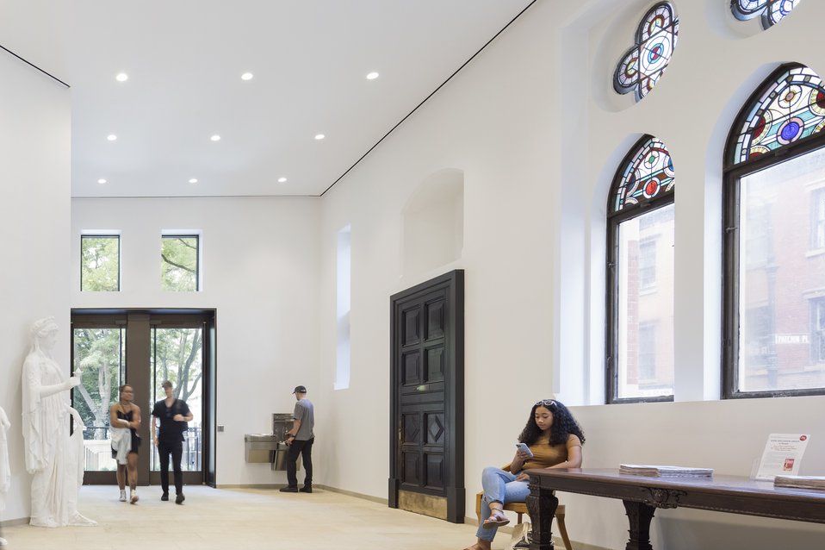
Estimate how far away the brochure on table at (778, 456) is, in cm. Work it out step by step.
Opposite edges: (754, 476), (808, 436)
Real size ~ 34.2 cm
Apparent size = sqrt((808 - 754)**2 + (476 - 436)**2) = 67 px
Focal length ~ 1040 px
Depth = focal length * real size / apparent size = 1040 * 34.2 / 67 = 530.9 cm
